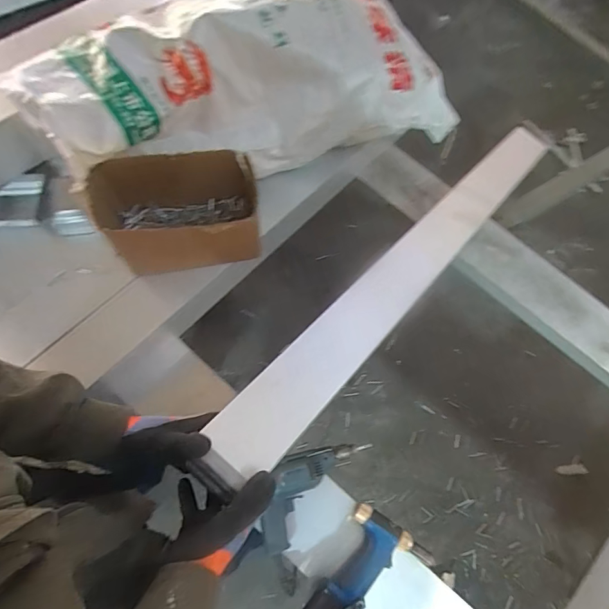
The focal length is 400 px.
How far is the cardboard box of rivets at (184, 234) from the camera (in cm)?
71.3
